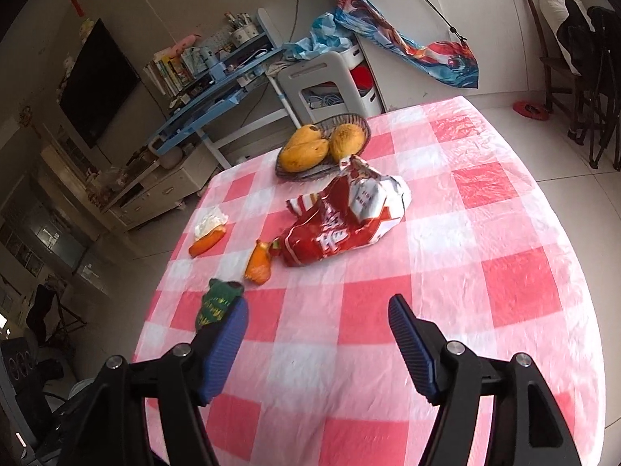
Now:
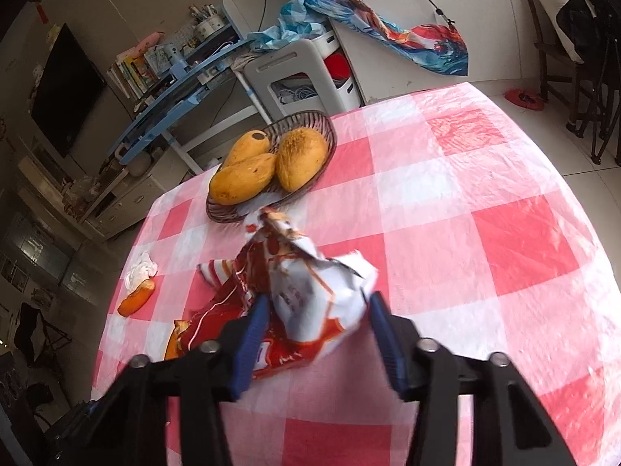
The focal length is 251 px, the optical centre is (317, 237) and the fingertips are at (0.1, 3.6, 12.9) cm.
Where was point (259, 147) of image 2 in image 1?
[314, 135]
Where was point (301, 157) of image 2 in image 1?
[349, 141]
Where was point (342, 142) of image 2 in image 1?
[374, 135]
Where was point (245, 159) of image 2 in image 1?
[307, 142]
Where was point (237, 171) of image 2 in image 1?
[304, 148]
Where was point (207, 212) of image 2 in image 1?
[275, 177]
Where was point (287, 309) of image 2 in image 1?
[360, 206]
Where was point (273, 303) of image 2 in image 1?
[349, 207]
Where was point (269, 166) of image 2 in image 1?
[325, 147]
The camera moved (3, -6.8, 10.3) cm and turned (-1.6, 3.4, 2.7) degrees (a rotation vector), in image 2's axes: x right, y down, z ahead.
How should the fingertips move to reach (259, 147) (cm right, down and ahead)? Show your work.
Same point in image 1: (314, 135)
Lens distortion: too large to triangulate
Depth by eye: about 24.6 cm
Right of the camera: about -6.1 cm
Down from the camera: about -9.4 cm
Offset = (right, down, depth) - fingertips = (-6.1, -9.4, 24.6) - (0.1, 3.6, 12.9) = (-6.2, -13.0, 11.7) cm
Between the fingers? no
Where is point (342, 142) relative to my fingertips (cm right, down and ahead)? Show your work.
Same point in image 1: (374, 135)
Lens distortion: too large to triangulate
Depth by eye: about 23.4 cm
Right of the camera: about 2.5 cm
Down from the camera: about -9.3 cm
Offset = (right, down, depth) - fingertips = (2.5, -9.3, 23.4) - (0.1, 3.6, 12.9) = (2.4, -12.9, 10.5) cm
Between the fingers? no
